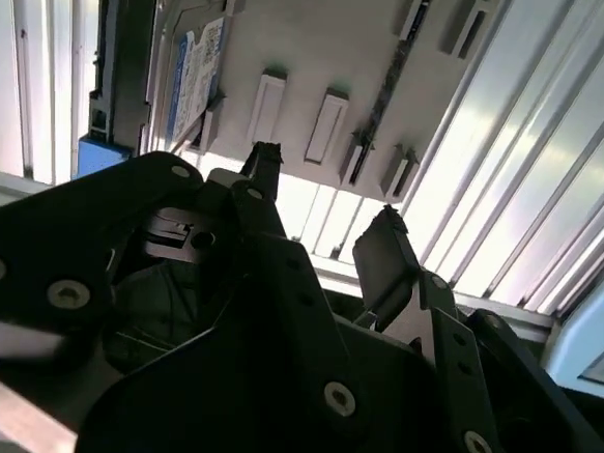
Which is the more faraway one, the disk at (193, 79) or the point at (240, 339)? The disk at (193, 79)
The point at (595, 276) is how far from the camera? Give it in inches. 15.2 inches
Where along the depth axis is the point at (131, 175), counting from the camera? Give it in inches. 3.7 inches
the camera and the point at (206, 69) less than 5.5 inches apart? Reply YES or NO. NO
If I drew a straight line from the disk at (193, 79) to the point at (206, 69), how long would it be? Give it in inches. 1.1 inches
